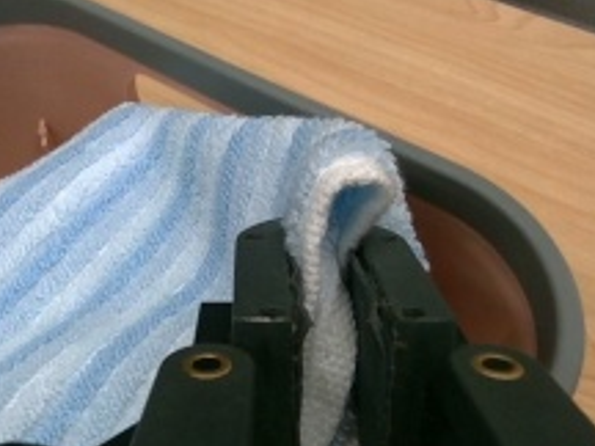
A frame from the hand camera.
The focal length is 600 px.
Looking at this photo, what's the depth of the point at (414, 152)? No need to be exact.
about 5in
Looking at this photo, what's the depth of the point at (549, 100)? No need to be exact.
about 11in
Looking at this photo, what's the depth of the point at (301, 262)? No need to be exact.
about 4in
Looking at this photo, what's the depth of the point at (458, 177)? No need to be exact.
about 5in
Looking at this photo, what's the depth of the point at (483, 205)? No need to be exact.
about 5in
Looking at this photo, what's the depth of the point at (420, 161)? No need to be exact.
about 5in
